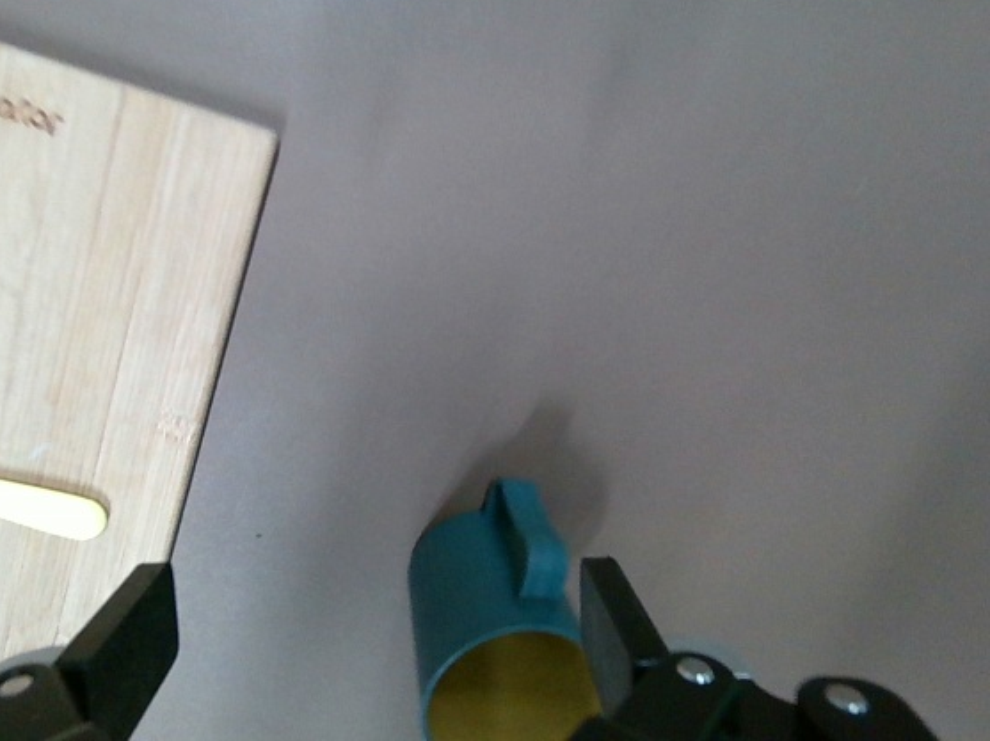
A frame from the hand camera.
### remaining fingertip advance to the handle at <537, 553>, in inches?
4.3

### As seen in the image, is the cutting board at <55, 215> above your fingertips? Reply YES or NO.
YES

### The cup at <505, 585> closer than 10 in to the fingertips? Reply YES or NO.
YES

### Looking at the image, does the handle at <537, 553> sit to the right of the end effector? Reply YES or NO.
YES

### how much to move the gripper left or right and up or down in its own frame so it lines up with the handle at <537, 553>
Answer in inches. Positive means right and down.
2.3, 1.9

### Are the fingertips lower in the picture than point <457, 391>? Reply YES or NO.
YES

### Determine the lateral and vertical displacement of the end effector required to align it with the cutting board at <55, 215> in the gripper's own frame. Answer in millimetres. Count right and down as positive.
-142, -87

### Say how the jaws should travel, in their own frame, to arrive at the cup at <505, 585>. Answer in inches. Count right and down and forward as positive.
1.8, 2.7, 4.7

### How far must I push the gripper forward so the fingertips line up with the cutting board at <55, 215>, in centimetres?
13.3

